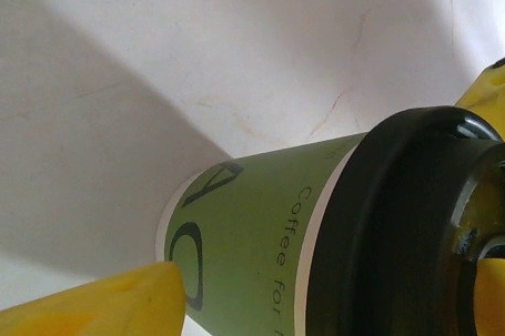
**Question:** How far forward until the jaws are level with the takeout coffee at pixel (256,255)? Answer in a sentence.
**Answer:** Projected onto the approach axis, the distance from the fingertips to the takeout coffee at pixel (256,255) comes to 13 millimetres.

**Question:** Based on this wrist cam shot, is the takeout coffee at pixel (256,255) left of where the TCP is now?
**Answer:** Yes.

